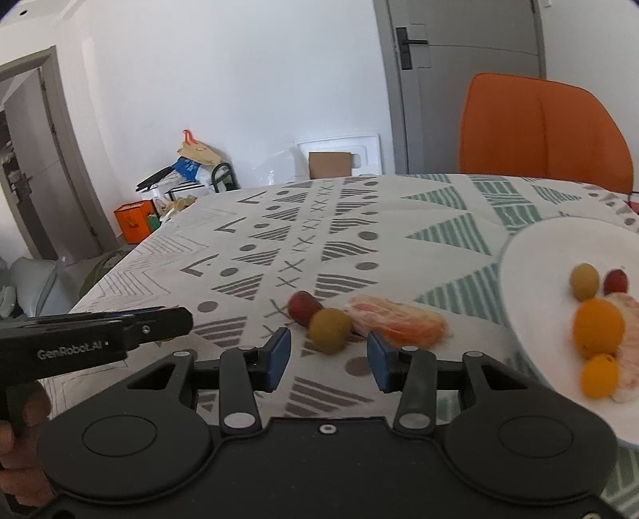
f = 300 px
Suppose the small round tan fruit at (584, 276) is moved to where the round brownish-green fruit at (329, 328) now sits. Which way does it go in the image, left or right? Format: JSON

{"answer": "left"}

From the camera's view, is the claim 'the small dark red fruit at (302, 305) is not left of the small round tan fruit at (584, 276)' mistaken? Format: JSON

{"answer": "yes"}

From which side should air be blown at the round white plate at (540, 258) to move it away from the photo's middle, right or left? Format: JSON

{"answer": "left"}

